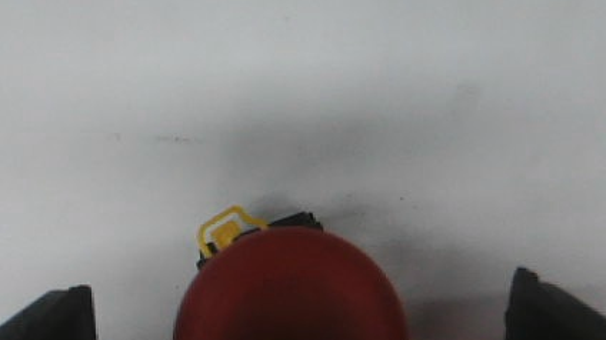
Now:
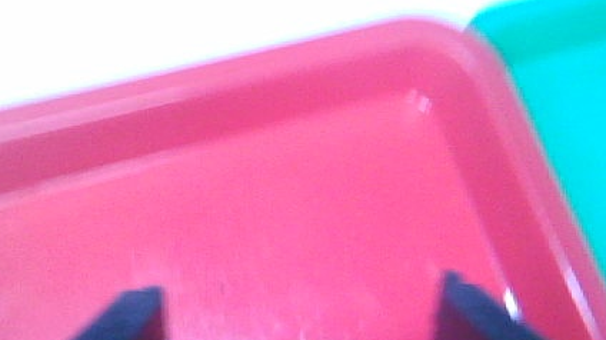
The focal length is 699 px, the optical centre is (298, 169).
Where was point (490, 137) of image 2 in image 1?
out of view
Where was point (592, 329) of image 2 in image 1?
out of view
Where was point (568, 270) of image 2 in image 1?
out of view
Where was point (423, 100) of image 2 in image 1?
out of view
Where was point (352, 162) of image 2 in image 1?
out of view
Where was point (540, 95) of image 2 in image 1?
out of view
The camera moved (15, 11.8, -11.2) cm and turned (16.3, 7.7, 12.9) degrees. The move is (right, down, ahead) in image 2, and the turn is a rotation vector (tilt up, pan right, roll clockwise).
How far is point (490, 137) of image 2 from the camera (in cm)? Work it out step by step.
Match in image 1: out of view, so can't triangulate
Estimated depth ≈ 28.4 cm
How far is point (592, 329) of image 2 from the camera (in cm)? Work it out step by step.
Match in image 1: out of view, so can't triangulate
Estimated depth ≈ 25.5 cm
